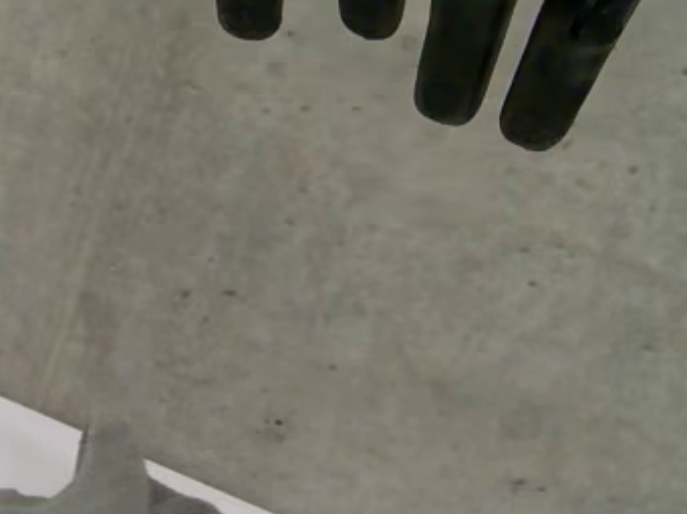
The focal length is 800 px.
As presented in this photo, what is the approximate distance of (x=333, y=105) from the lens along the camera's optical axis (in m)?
0.645

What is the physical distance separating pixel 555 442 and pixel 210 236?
0.325m

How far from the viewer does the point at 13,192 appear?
2.197 feet

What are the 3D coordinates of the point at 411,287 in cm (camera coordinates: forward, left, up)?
(65.5, -5.3, -2.5)

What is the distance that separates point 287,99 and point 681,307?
0.341m

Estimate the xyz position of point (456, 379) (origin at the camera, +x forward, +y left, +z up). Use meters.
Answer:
(0.660, -0.089, -0.100)

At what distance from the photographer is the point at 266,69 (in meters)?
0.645

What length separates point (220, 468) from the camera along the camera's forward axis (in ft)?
2.235

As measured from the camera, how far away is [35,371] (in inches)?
26.97

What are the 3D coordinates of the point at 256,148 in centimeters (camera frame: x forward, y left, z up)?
(65.2, 7.1, 8.8)

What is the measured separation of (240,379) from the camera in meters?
0.672

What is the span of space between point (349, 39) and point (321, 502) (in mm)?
383

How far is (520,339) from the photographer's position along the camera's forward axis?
653mm

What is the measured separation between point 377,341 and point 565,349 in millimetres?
145

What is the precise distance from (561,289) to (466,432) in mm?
136

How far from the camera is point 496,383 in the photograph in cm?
65.8

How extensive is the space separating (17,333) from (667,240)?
541 mm

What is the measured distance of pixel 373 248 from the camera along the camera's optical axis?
65.4 centimetres
